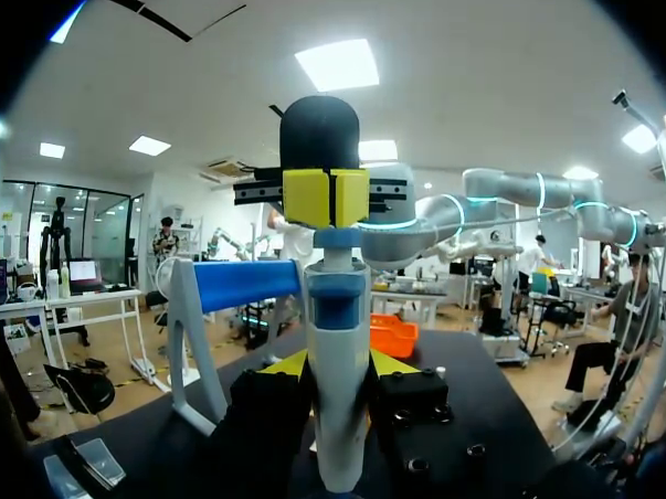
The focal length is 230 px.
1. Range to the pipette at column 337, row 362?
~9cm
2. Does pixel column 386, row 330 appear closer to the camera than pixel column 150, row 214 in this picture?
Yes
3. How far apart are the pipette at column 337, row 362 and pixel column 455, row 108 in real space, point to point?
~275cm
